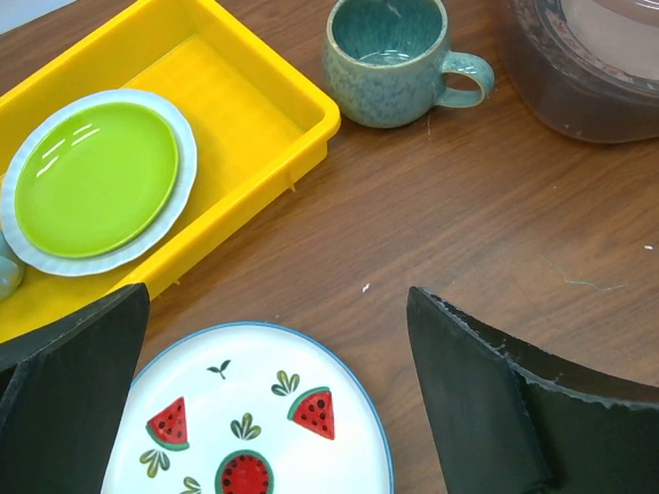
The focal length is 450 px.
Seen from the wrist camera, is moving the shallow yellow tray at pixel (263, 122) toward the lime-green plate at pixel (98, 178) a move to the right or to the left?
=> left
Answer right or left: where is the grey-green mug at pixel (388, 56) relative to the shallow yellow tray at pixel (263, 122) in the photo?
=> right
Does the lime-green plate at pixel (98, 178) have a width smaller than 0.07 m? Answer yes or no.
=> no
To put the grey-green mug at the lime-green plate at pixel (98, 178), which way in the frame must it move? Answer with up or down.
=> down
